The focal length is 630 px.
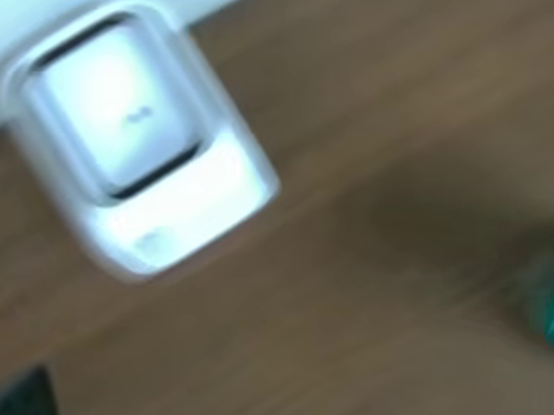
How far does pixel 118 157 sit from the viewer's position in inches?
12.89

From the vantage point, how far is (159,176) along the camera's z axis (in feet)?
1.071

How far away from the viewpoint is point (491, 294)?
34.8 centimetres

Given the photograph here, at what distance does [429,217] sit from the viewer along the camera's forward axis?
14.34 inches

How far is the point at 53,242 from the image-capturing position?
1.314 feet

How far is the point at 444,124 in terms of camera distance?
0.376 metres

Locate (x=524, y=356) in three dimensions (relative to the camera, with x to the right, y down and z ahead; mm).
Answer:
(135, 81, 338)

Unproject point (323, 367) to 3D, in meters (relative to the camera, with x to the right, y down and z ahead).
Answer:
(0.026, 0.089, 0.355)

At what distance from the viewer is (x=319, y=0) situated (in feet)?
1.350

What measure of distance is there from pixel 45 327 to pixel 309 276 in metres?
0.162

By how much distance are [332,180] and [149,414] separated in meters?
0.170

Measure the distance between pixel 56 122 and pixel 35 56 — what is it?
36 millimetres

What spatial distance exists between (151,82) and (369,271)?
6.32 inches

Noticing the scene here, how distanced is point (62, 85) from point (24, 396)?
264mm

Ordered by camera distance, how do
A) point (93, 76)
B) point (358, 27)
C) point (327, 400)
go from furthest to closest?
point (358, 27) → point (327, 400) → point (93, 76)

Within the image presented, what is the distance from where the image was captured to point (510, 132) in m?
0.368

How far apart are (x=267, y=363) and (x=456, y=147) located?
168 millimetres

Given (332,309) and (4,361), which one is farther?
(4,361)

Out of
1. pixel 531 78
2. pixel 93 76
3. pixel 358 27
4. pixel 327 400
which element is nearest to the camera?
pixel 93 76

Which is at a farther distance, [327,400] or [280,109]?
[280,109]

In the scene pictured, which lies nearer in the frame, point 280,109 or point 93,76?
point 93,76

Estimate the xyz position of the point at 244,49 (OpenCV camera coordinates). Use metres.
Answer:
(-0.021, -0.105, 0.412)

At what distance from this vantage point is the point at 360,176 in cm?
37.7
